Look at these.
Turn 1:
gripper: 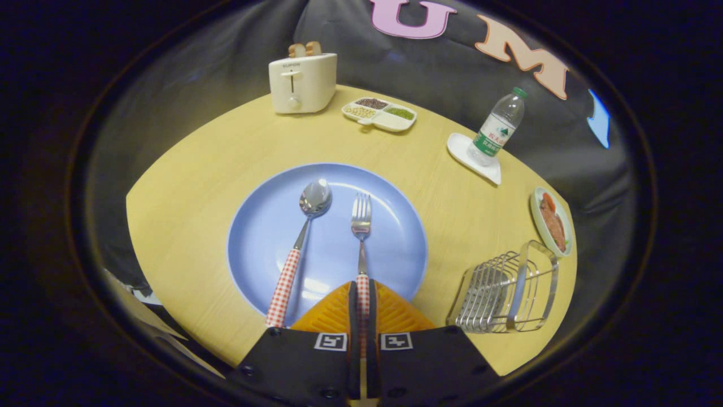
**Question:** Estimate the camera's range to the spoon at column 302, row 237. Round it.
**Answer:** Around 19 centimetres

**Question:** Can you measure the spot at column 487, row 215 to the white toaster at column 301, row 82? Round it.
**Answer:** Around 47 centimetres

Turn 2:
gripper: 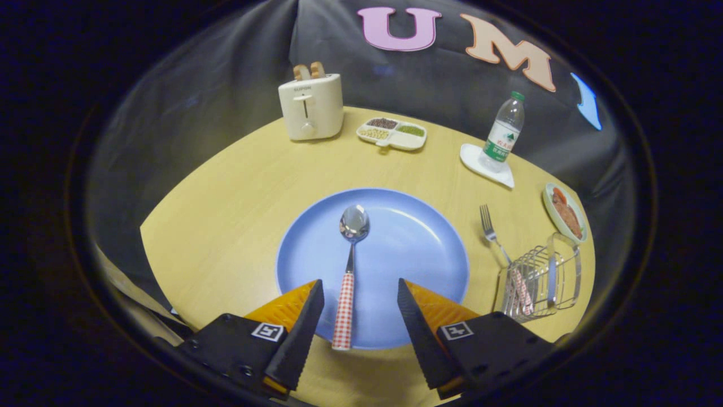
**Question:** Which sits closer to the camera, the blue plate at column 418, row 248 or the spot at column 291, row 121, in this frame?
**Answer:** The blue plate at column 418, row 248

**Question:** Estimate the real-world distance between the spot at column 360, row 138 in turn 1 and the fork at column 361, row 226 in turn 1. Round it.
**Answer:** Around 22 centimetres

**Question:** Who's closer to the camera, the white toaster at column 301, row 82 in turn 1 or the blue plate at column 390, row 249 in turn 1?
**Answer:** The blue plate

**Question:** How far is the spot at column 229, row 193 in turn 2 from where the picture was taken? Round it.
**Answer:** Around 29 centimetres

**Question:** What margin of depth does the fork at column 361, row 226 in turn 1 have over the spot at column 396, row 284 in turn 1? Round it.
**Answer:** Around 4 centimetres

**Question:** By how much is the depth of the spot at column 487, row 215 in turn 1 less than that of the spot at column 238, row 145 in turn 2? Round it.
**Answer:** 16 centimetres

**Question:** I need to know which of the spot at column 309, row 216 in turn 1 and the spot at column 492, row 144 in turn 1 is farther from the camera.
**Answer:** The spot at column 492, row 144 in turn 1

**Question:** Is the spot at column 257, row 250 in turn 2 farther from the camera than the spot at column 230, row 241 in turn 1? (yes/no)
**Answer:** Yes

